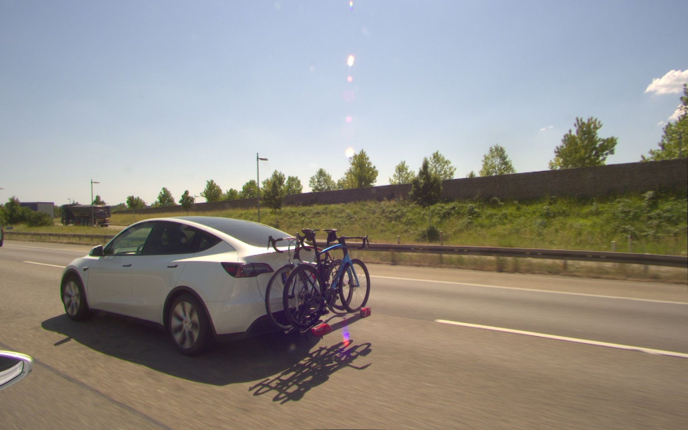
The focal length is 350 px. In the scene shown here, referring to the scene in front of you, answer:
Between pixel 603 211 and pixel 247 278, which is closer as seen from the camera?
pixel 247 278

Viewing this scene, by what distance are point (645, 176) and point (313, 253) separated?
92.5ft

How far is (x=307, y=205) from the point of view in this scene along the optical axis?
1791 inches

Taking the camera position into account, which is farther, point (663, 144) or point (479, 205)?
point (663, 144)

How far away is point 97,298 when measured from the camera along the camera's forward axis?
5.18m

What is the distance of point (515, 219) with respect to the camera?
1033 inches

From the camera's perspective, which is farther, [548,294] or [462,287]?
[462,287]

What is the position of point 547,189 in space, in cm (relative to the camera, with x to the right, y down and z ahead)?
(1562, -237, 2701)

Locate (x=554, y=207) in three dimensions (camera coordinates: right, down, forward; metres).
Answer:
(15.14, -0.99, 25.42)

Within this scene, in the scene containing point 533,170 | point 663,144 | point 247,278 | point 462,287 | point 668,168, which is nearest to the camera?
point 247,278

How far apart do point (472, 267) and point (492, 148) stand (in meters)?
47.5

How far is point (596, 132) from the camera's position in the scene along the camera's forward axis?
1031 inches

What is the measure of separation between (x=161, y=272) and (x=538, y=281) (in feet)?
31.2

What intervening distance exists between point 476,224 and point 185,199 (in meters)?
45.0

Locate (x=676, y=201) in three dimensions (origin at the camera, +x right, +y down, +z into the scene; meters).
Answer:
(20.17, -1.16, 21.36)

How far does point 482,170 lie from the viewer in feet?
183

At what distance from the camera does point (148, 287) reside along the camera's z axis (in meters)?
4.51

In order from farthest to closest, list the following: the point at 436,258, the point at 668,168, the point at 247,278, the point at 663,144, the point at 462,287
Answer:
the point at 663,144
the point at 668,168
the point at 436,258
the point at 462,287
the point at 247,278

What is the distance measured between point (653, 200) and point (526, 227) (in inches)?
283

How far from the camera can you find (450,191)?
32.4 metres

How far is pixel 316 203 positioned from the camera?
1724 inches

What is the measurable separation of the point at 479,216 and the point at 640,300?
21949 millimetres

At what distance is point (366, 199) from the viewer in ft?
128
